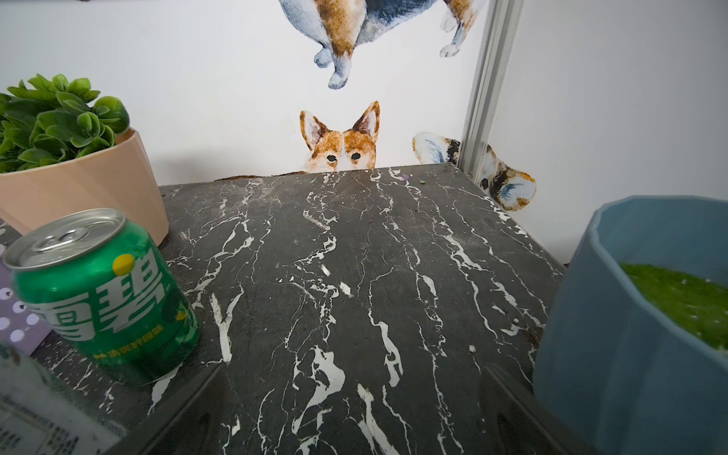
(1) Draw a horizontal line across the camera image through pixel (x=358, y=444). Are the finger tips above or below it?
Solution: above
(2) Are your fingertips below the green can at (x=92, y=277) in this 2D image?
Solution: yes
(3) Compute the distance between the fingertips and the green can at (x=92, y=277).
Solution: 15.3cm
